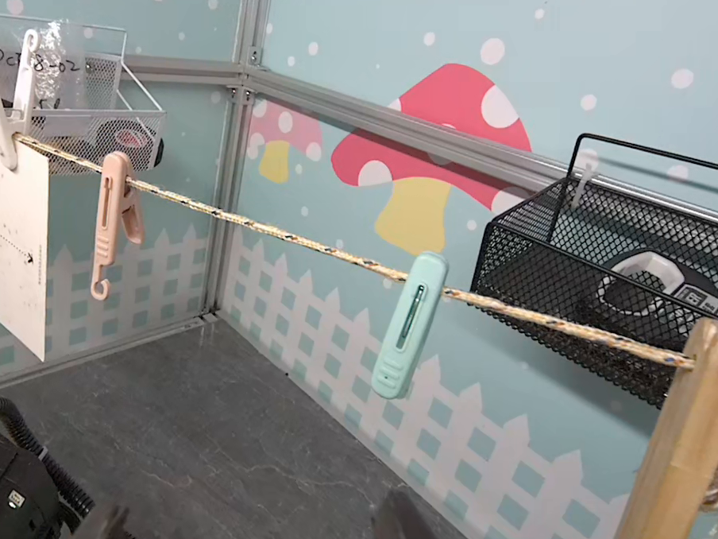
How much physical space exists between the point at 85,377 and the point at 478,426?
1.823ft

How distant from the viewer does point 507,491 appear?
2.423 feet

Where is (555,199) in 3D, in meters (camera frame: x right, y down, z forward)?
(0.187, -0.067, 0.584)

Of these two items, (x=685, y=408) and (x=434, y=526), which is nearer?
(x=685, y=408)

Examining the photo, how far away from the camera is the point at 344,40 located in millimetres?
768

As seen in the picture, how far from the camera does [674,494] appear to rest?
0.21m

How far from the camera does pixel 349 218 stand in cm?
81.5

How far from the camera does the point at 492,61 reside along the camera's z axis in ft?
2.15

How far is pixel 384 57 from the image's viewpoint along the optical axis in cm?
73.4

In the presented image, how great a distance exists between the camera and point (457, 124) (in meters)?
0.69

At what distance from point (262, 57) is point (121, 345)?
50.9 centimetres

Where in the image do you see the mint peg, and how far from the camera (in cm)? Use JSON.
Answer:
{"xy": [404, 326], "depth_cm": 23.0}

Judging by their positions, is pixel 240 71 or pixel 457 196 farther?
pixel 240 71

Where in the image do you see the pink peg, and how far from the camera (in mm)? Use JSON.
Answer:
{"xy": [110, 222], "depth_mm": 270}

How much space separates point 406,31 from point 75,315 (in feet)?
2.13

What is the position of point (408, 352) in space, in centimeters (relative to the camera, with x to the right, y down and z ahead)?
(1.8, 3.1, 23.1)

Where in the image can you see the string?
(277,230)

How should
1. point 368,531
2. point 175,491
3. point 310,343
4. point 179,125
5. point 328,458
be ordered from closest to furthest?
point 175,491, point 368,531, point 328,458, point 179,125, point 310,343

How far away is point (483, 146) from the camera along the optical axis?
65.1cm

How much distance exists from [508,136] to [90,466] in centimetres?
62.2
